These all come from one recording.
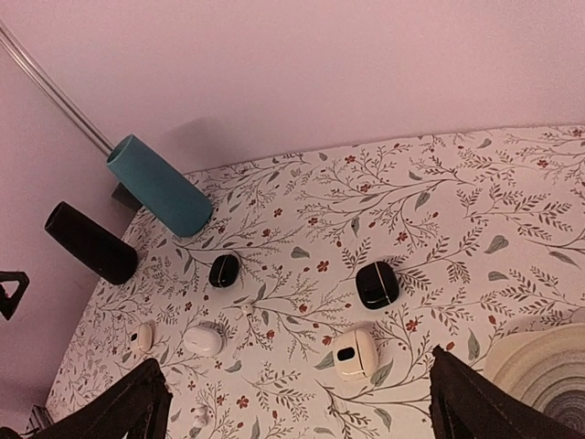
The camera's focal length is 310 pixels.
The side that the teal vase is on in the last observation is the left.
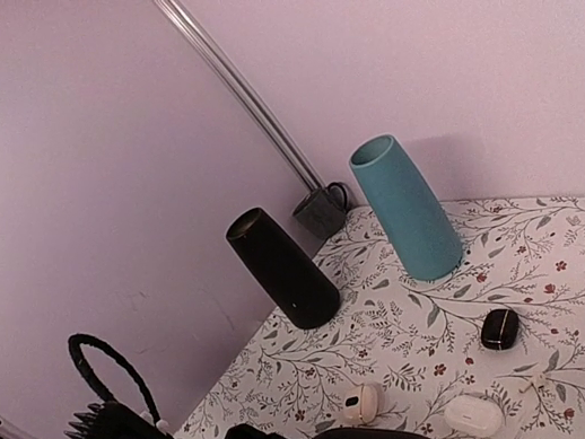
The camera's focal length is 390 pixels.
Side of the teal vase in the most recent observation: right.
